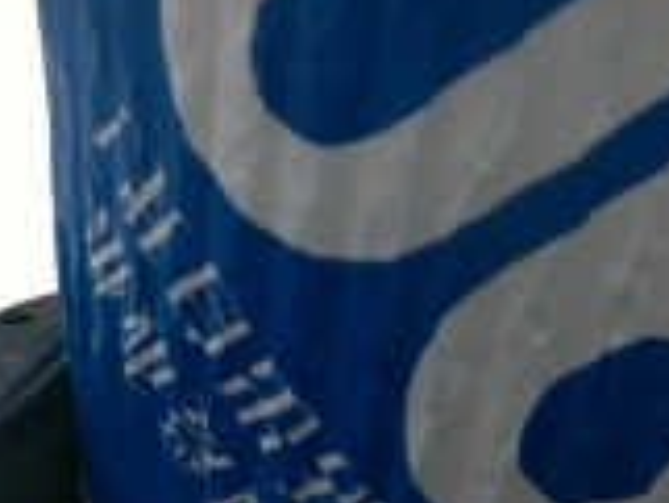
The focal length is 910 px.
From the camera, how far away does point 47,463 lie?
0.079 meters

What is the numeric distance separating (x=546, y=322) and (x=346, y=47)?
1.8 cm

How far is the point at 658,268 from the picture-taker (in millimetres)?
49

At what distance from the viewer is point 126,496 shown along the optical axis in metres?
0.068

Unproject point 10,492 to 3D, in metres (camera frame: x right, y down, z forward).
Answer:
(-0.027, 0.020, 0.074)

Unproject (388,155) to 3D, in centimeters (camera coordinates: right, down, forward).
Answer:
(0.3, -0.5, 4.8)

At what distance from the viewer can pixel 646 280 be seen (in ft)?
0.161

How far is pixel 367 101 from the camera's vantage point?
0.154ft

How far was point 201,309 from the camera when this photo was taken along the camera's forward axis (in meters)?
0.056

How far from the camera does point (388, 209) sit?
49 millimetres

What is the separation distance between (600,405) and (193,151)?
2.8 centimetres

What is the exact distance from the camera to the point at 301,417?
0.055 m

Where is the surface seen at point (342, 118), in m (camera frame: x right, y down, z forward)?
(0.001, -0.007, 0.048)

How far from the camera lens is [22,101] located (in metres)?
0.399

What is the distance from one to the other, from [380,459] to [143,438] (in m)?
0.018

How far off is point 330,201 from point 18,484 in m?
0.043

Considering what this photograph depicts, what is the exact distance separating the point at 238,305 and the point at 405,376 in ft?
0.035
